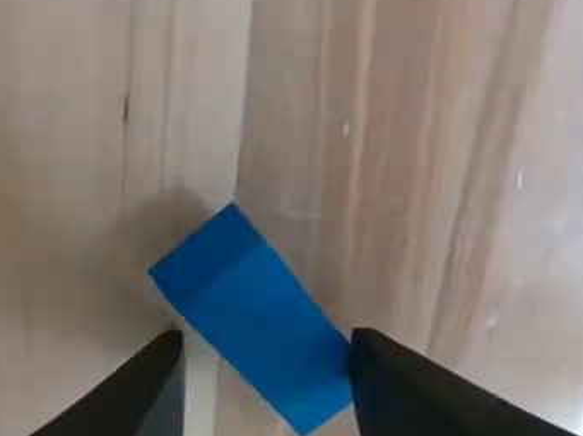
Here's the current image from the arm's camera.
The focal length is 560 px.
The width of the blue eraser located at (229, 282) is 0.018 m.
